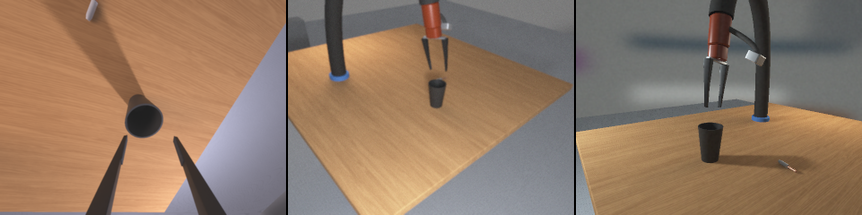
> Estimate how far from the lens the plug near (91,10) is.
20.1 centimeters
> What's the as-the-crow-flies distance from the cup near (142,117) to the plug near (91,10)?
23.3 centimeters
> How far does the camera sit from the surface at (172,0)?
22.4 centimeters
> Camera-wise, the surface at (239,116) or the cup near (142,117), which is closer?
the cup near (142,117)
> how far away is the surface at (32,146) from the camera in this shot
29.3 centimeters
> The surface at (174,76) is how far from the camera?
28.3 centimeters
